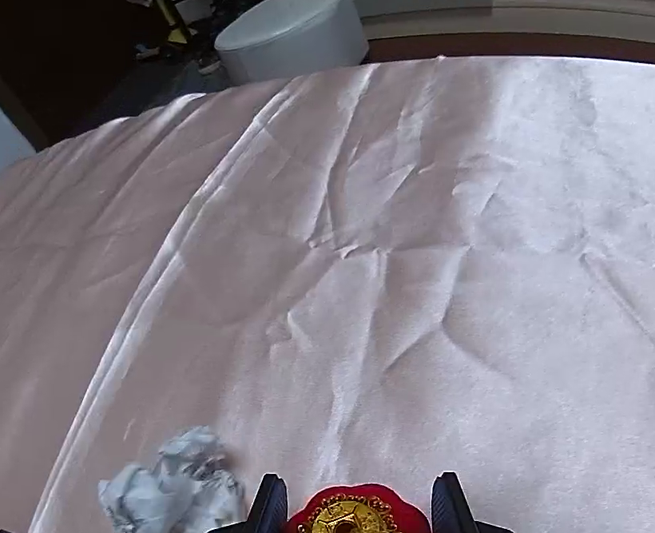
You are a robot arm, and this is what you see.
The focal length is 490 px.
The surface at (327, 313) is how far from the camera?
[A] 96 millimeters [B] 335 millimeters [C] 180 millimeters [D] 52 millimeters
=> [C] 180 millimeters
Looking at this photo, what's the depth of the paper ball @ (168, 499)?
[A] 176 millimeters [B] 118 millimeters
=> [B] 118 millimeters
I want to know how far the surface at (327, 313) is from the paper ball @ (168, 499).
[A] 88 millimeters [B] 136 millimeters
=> [A] 88 millimeters
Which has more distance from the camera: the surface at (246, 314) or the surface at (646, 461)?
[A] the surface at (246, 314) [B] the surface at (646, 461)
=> [A] the surface at (246, 314)
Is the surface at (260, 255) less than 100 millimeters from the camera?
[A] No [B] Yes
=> [A] No
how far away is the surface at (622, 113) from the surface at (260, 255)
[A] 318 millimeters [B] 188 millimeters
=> [B] 188 millimeters
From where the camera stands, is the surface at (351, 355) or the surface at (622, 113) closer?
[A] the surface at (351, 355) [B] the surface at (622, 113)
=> [A] the surface at (351, 355)
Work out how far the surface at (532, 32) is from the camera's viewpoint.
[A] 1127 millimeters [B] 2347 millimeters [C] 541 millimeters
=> [A] 1127 millimeters
